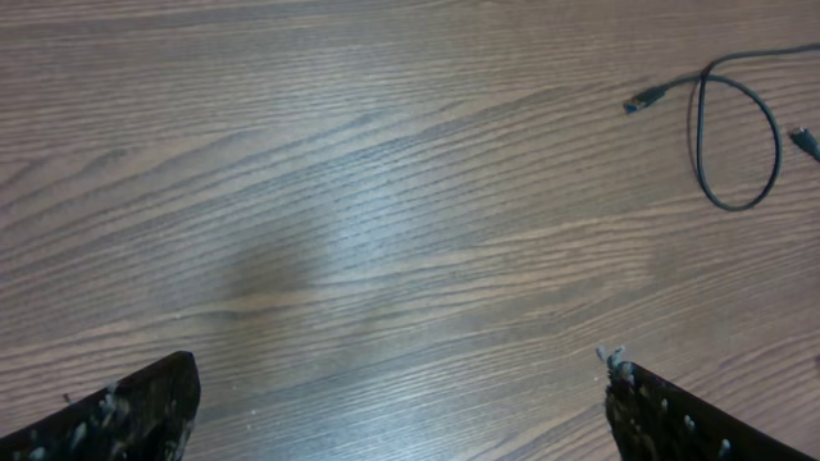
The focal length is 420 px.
- How should the TCP move, along its own three axes, to reach the plug located at x=637, y=103 in centimeters?
- You'd move 21.0 centimetres right, 1.0 centimetres up and 32.9 centimetres forward.
